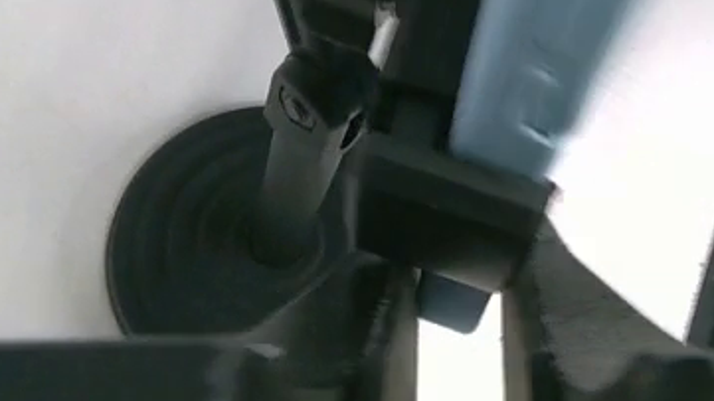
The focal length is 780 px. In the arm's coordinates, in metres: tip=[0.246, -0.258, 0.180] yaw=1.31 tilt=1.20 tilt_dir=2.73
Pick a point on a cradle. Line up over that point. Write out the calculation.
Cradle: pixel (449, 214)
Spot straight below the gripper: (312, 274)
Offset right in the image ≈ -0.023 m (measured in the arm's xy plane; from this camera angle, the point appears right of the landing spot)
Offset up in the image ≈ -0.012 m (measured in the arm's xy plane; from this camera angle, the point appears above the landing spot)
Image right, in the arm's axes = (cos(yaw), sin(yaw)) = (cos(1.31), sin(1.31)) = (0.258, 0.966)
Image up, in the arm's axes = (-sin(yaw), cos(yaw)) = (-0.966, 0.258)
Move = offset right * image right + offset up * image up = -0.023 * (0.258, 0.966) + (-0.012) * (-0.966, 0.258) = (0.006, -0.025) m
New position = tip + move = (0.246, -0.258) + (0.006, -0.025) = (0.252, -0.283) m
Distance to move = sqrt(0.006^2 + (-0.025)^2) = 0.026 m
Lined up already (within 0.02 m)? 0.026 >= 0.02, so no
